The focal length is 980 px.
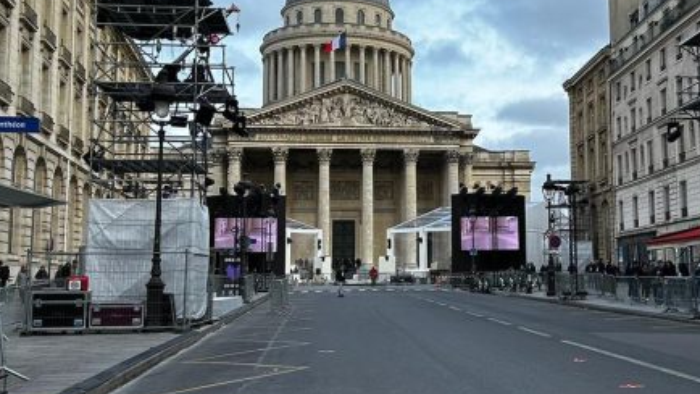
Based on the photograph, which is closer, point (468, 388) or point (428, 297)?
point (468, 388)

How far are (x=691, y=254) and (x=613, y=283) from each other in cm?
676

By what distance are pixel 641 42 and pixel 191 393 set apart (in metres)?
51.5

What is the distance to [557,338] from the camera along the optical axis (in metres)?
17.7

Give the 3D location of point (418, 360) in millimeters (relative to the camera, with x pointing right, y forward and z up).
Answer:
(986, 13965, -2335)

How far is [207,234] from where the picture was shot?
2389 centimetres

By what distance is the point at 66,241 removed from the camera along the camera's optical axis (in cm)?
4341

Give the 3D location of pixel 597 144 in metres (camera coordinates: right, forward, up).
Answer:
(18.13, 70.18, 3.83)

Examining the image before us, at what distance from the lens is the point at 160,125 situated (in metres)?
22.1

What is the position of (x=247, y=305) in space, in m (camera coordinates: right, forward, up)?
(-3.38, 33.07, -3.62)

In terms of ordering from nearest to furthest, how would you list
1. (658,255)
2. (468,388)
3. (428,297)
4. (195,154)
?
(468,388), (195,154), (428,297), (658,255)

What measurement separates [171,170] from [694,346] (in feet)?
68.7

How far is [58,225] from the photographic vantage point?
42.4 meters

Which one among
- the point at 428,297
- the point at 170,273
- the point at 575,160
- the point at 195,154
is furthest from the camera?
the point at 575,160

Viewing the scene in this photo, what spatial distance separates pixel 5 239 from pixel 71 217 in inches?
479

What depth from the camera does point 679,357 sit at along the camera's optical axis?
45.6 feet

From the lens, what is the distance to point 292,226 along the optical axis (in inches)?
2828

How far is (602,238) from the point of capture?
70290mm

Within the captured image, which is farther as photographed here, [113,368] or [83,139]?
[83,139]

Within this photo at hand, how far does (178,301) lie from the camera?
863 inches

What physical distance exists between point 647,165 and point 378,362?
1836 inches

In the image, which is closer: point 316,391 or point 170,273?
point 316,391

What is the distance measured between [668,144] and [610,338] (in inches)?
1482
